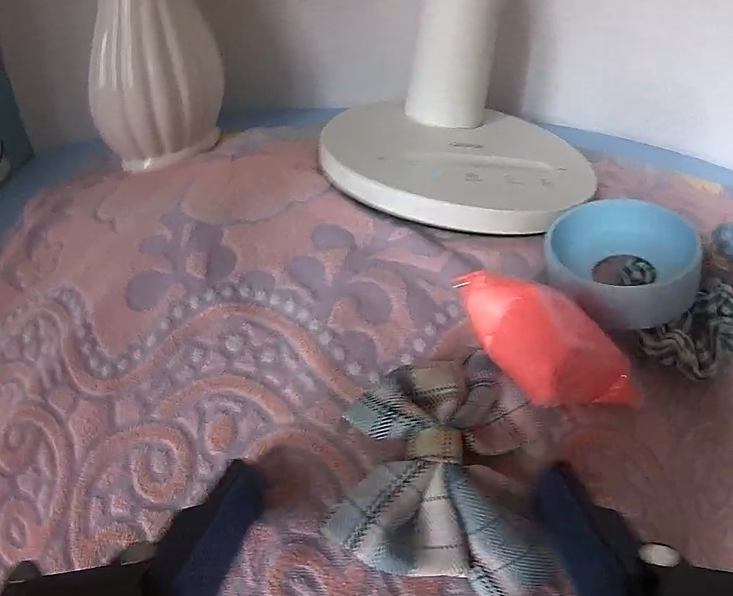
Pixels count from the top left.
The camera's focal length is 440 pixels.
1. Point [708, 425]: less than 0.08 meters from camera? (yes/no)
No
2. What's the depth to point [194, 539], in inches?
2.7 inches or so.
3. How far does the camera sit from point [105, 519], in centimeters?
About 9.9 centimeters from the camera.
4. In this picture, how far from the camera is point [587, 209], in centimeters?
Roughly 17.0 centimeters.
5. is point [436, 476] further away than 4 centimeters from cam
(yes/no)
Yes
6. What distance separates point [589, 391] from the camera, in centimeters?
The depth is 11.8 centimeters.
